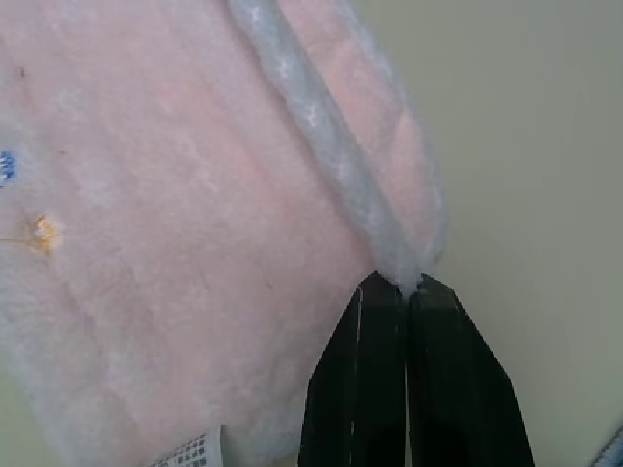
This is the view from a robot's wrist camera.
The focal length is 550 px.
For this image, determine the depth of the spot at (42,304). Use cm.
13.0 centimeters
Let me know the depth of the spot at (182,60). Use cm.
14.0 centimeters
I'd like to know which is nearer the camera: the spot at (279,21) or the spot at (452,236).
the spot at (279,21)
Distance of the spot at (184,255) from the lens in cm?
13.6 centimeters
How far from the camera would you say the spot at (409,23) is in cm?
17.7 centimeters
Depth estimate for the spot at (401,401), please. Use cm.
8.5 centimeters
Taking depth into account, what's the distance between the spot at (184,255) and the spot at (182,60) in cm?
4.9 centimeters
